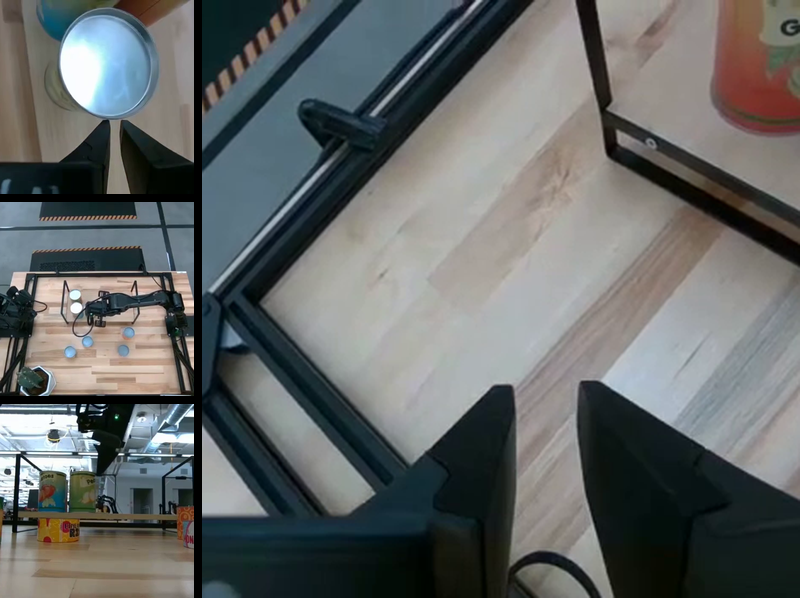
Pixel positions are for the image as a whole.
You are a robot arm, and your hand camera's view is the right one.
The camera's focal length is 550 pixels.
Operator: How far do I need to slide sideways to line up with the orange can at <784, 60> (centimetres)? Tell me briefly.
Robot: It comes to 11.4 cm to the right.
